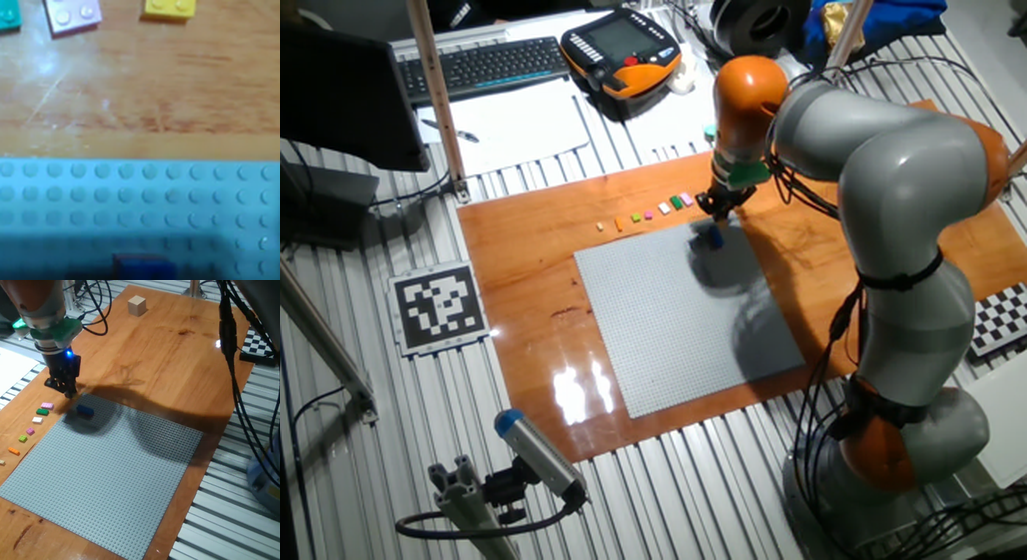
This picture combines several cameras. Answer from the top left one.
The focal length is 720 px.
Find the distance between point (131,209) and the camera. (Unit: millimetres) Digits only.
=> 241
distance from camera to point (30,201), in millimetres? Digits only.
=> 234
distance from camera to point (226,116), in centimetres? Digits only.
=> 25.2
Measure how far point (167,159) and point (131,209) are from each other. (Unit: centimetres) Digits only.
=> 2.1
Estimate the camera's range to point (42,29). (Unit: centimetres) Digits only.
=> 24.0
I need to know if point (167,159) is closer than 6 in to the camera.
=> no
